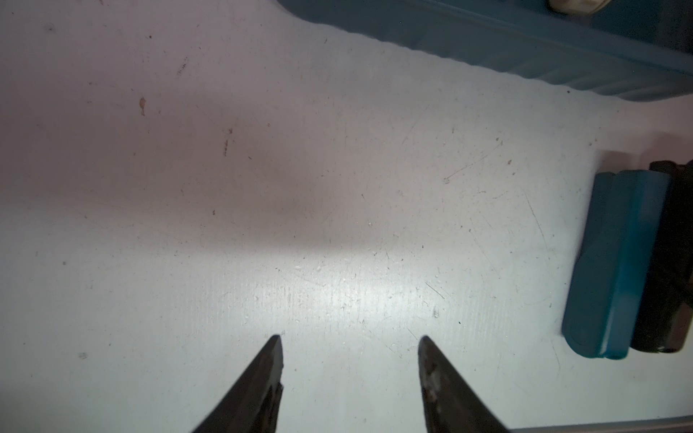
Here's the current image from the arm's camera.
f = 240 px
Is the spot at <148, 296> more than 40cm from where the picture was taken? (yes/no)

no

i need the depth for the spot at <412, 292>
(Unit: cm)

approximately 19.4cm

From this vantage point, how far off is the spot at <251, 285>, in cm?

approximately 17.8cm

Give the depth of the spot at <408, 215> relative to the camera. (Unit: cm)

approximately 18.8cm

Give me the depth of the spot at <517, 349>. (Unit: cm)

approximately 21.1cm

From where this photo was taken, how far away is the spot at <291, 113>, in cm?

approximately 17.1cm

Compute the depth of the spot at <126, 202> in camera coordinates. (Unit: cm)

approximately 16.3cm

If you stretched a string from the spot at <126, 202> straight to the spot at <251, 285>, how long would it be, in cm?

approximately 9.8cm

